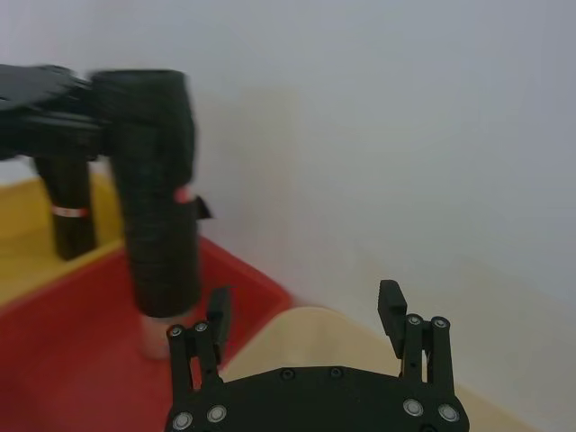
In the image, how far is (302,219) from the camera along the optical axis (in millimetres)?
312

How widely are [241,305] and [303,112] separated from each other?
216mm

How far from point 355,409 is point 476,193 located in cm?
17.2

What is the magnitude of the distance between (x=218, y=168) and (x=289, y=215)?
89 mm

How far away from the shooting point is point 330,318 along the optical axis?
327 mm

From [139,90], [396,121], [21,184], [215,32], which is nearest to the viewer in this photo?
[139,90]

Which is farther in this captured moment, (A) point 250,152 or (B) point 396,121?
(A) point 250,152

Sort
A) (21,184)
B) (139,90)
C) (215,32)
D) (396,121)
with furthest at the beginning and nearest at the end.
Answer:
(21,184) > (215,32) > (396,121) > (139,90)

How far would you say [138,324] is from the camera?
36.4 centimetres

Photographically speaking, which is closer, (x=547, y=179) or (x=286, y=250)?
(x=547, y=179)

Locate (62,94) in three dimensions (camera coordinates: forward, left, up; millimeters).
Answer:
(191, 121, 67)

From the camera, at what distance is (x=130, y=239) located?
9.68 inches

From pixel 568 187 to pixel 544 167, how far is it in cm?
1.6

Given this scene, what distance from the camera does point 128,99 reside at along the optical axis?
188 mm

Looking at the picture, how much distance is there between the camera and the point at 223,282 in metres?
0.387

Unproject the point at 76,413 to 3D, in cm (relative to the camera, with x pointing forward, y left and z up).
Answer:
(29.3, 17.4, -16.5)

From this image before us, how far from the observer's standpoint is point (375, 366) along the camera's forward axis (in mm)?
312

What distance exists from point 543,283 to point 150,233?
254 millimetres

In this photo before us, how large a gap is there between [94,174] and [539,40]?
1.531 ft

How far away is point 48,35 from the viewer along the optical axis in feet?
1.400

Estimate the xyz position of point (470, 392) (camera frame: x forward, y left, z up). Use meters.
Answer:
(0.272, -0.143, -0.137)

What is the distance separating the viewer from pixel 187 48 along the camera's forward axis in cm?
30.6
